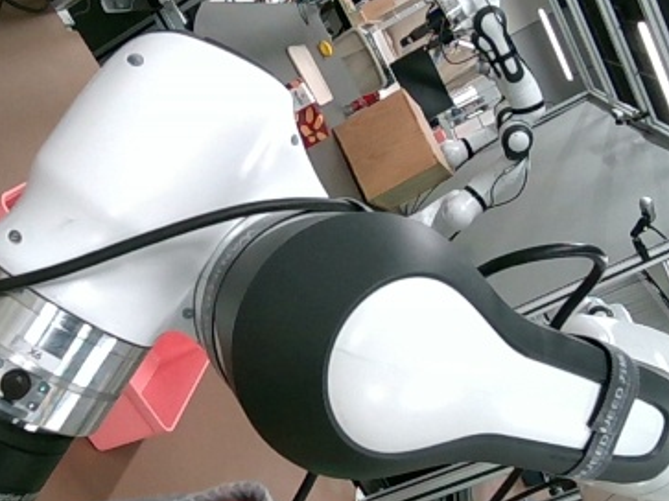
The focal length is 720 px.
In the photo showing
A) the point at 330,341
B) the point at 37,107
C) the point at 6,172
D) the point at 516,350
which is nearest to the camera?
the point at 330,341

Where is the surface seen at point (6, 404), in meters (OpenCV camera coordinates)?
(-0.150, 0.070, 0.318)

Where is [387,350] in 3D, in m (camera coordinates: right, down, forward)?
(0.020, 0.038, 0.266)

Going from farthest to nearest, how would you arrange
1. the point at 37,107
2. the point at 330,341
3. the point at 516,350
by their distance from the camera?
the point at 37,107, the point at 516,350, the point at 330,341

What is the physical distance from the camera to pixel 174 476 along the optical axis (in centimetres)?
100.2

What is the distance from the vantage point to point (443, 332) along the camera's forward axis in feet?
0.913

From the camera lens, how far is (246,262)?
0.293 m

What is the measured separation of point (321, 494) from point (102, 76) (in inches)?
51.09

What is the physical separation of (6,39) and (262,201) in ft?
3.221

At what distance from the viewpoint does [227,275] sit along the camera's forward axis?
30.4cm

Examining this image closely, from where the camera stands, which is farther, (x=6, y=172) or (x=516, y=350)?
(x=6, y=172)

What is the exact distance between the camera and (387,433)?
27.0 centimetres

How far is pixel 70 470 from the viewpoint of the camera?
82.0 cm

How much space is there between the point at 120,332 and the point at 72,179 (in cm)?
7.5

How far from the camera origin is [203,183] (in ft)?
1.076

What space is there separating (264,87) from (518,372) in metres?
0.172

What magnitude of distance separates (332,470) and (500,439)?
7.3cm

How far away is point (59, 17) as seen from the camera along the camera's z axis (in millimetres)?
1308

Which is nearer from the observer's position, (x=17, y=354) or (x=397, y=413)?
(x=397, y=413)

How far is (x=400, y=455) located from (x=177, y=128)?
173 mm

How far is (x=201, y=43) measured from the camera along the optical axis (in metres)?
0.340

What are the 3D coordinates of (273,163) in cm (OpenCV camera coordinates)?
(-2.9, -4.1, 34.0)
